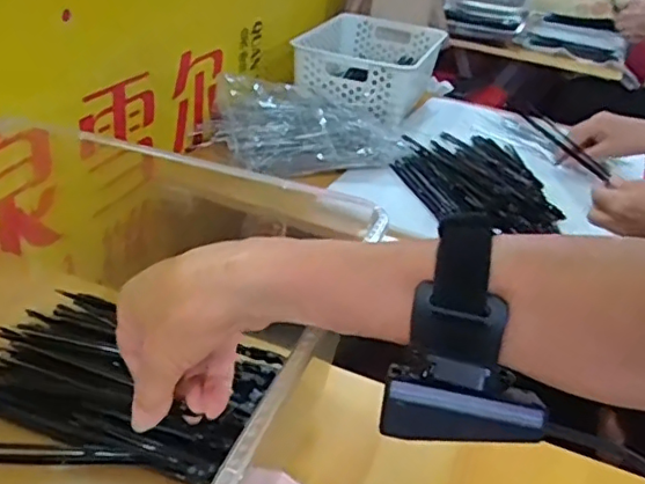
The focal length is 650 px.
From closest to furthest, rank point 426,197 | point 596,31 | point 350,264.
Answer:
point 350,264
point 426,197
point 596,31

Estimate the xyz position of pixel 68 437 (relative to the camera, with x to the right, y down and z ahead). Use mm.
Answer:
(-154, 118, 389)

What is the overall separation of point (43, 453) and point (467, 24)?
1359 millimetres

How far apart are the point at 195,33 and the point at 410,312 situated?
0.830 meters

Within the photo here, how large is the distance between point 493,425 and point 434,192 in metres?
0.577

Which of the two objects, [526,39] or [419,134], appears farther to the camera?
[526,39]

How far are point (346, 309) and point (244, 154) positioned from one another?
1.910 ft

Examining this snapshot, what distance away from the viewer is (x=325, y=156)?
2.806 ft

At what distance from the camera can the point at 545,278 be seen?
0.241m

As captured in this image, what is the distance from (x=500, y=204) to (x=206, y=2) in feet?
1.780

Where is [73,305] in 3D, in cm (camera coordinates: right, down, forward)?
(-18.6, 4.7, 48.1)

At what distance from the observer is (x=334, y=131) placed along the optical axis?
0.862 meters

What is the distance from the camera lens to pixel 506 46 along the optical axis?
57.86 inches

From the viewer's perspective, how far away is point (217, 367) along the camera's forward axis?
13.74 inches

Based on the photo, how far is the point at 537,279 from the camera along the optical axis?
0.242m

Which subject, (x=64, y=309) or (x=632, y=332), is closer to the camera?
(x=632, y=332)

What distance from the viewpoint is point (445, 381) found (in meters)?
0.280

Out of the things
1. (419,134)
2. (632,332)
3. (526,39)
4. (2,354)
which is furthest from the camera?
(526,39)

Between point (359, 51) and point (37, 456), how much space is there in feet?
3.320

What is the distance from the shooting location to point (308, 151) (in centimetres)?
85.2

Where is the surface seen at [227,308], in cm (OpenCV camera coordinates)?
(-4.1, 2.9, 27.9)

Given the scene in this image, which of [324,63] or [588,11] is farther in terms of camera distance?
[588,11]

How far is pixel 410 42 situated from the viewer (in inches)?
47.48
